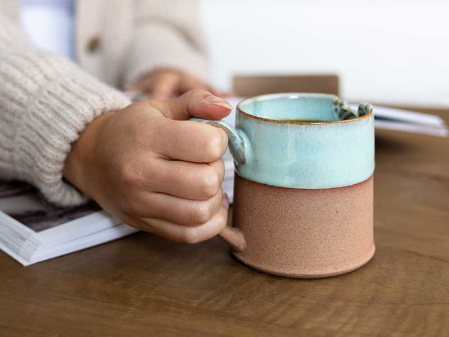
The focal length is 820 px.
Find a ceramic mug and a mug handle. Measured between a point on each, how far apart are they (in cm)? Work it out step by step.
Ceramic mug: pixel (301, 184), depth ≈ 47.6 cm
Mug handle: pixel (239, 160), depth ≈ 49.4 cm
Gap in the image plane ≈ 3.9 cm
Depth gap = 49.4 - 47.6 = 1.8 cm
Straight-line distance = √(gap in the image plane² + depth gap²) = √(3.9² + 1.8²) = 4.3 cm
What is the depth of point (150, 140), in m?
0.49
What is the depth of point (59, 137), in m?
0.56
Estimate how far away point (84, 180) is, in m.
0.57
